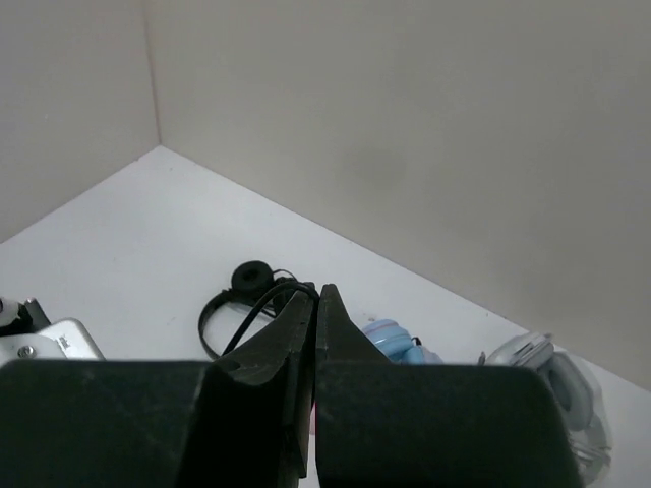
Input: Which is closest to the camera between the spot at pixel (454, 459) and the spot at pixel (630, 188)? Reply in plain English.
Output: That would be the spot at pixel (454, 459).
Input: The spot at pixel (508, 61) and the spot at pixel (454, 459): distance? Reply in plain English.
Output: They're about 0.55 m apart.
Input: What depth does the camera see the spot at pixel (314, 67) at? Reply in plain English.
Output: Estimated at 0.60 m.
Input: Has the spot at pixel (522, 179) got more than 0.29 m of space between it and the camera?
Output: Yes
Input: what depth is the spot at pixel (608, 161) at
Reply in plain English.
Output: Estimated at 0.50 m.
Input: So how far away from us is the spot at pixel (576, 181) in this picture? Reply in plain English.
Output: Its depth is about 0.53 m.
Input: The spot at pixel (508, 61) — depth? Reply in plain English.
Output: Maybe 0.48 m.
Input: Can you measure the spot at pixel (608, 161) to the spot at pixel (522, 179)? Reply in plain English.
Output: That's roughly 0.10 m.
